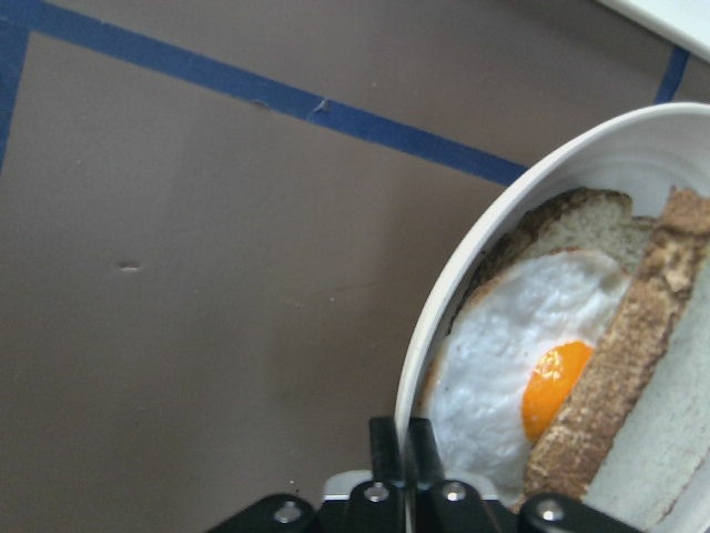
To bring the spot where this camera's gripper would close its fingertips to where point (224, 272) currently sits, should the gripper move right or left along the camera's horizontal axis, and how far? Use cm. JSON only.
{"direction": "left", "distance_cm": 6.5}

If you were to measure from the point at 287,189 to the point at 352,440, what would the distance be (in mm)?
114

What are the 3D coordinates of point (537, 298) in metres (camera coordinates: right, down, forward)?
(0.060, 0.011, 0.174)

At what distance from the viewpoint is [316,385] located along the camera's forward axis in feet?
0.72

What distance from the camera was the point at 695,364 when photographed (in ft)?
0.67

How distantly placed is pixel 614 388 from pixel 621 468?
0.237 feet

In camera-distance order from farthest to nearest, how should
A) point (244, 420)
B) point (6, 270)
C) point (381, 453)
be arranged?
1. point (244, 420)
2. point (6, 270)
3. point (381, 453)

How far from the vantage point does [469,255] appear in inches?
5.87

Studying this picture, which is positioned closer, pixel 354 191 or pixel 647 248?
pixel 647 248

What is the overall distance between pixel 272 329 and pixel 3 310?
0.10 m

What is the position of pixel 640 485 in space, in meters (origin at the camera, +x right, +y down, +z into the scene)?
(0.114, 0.089, 0.207)

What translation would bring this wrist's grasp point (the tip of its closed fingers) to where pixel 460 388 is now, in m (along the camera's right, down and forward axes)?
(0.020, -0.020, 0.002)

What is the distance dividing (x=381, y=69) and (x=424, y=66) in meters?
0.02

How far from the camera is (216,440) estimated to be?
0.21 m

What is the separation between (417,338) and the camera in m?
0.15

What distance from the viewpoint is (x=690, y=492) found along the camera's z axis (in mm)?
217

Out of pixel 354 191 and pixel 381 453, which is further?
pixel 354 191

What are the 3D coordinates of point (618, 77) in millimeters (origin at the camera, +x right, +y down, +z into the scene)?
(114, -83, 226)

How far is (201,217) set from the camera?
194 mm

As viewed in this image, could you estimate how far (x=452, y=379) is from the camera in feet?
0.52

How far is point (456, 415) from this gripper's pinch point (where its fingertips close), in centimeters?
2.2

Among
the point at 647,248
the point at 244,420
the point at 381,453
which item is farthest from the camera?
the point at 244,420

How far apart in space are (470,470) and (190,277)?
123 millimetres

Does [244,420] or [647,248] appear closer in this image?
[647,248]

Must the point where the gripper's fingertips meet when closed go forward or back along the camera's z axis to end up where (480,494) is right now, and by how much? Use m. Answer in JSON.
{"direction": "back", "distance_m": 0.044}

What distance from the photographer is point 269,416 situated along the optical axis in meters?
0.22

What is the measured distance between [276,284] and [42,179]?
0.296 feet
